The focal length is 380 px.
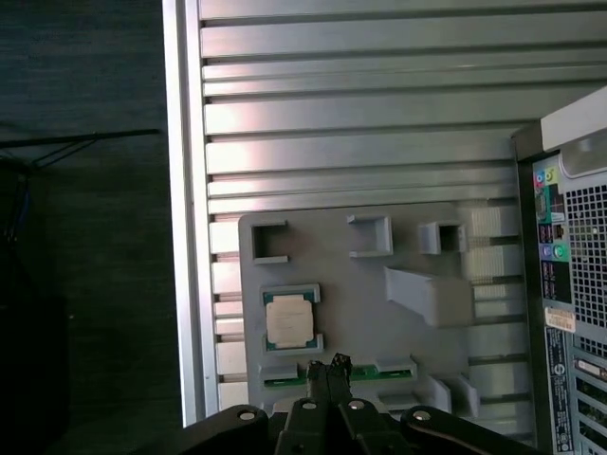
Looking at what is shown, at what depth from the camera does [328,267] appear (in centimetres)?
36.9

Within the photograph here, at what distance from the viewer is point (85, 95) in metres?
1.23

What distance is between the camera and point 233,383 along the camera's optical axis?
370mm

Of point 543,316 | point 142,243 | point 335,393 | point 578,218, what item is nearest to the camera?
point 335,393

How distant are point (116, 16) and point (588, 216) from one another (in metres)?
1.45

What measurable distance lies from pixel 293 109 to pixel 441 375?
304 mm

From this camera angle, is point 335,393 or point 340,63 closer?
point 335,393

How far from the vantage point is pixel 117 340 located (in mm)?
1185

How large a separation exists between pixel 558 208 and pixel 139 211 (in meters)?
1.15

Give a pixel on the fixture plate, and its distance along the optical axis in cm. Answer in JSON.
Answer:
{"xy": [360, 276], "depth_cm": 37.0}

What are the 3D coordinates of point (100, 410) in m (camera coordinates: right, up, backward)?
(-0.641, -0.565, -1.177)

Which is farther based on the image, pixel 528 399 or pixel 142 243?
pixel 142 243

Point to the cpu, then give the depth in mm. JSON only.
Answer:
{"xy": [291, 317], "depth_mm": 352}

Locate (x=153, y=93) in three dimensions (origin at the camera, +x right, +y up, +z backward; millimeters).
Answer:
(-490, 458, -1226)

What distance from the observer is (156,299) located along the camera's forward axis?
1.19 m

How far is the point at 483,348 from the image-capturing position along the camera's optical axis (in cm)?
37.6

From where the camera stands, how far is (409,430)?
4.18 inches

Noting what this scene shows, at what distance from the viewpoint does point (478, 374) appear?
0.38 metres

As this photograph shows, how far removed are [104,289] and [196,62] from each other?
1033 mm
